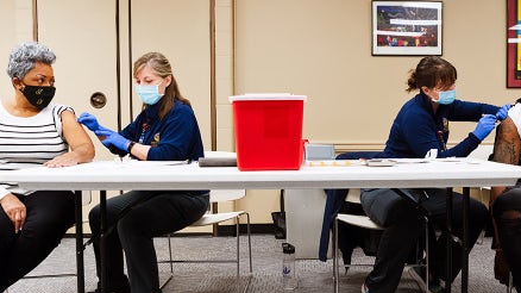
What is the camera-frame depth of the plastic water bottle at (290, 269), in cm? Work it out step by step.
Edges: (286, 242), (290, 290)
Real size across the view ≈ 25.0 cm
Size in the image = √((290 - 286)² + (290 - 242)²) = 48 px
Focal length ≈ 540 px
Depth = focal length × real size / size in the image = 540 × 25.0 / 48 = 281.2 cm
